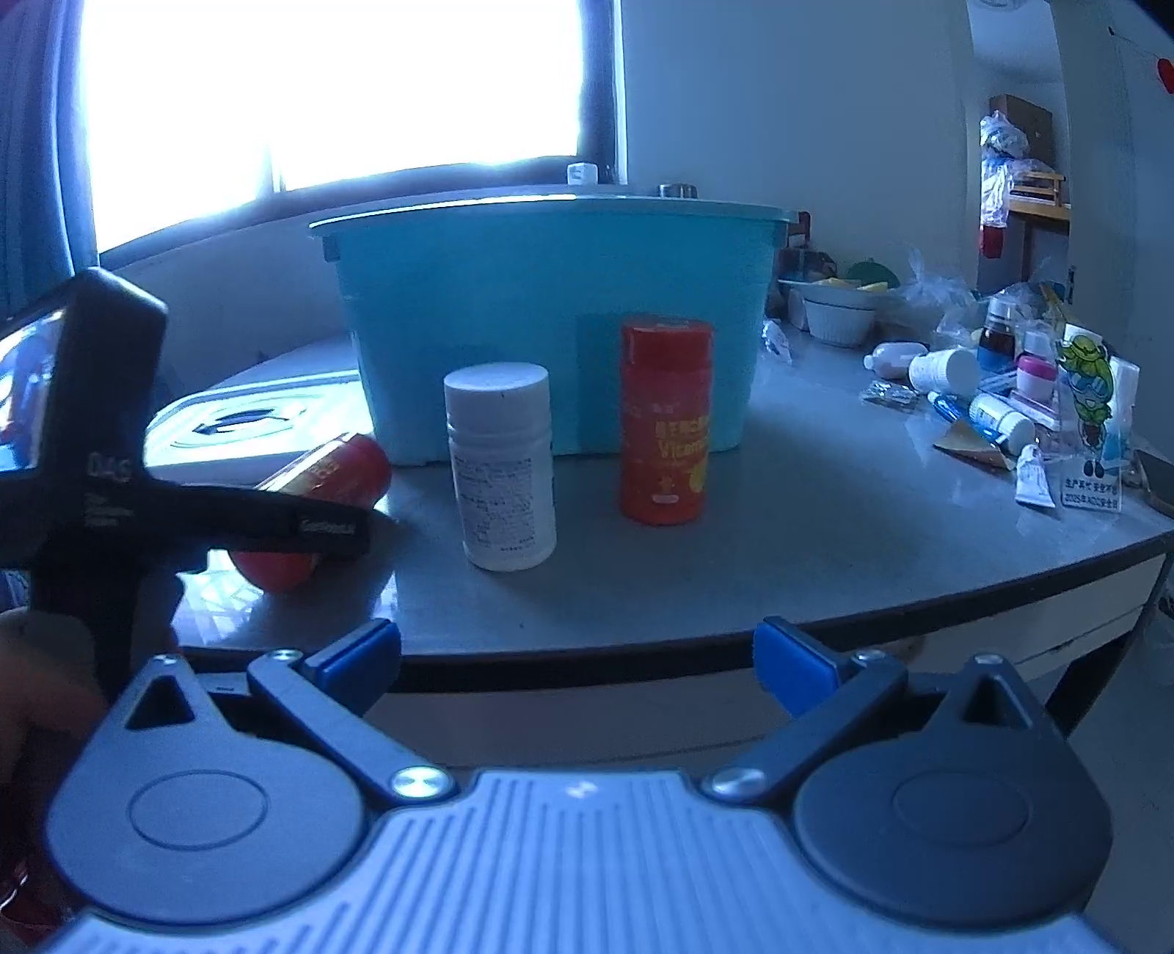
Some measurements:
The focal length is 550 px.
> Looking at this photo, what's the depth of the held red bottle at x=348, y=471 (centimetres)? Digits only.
27.5
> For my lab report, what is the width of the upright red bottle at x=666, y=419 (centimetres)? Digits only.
4.6
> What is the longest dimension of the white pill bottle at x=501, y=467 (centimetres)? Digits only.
10.1
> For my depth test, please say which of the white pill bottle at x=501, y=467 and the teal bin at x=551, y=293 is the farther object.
teal bin
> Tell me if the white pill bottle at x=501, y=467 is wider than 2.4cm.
Yes.
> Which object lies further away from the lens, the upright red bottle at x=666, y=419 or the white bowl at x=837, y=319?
white bowl
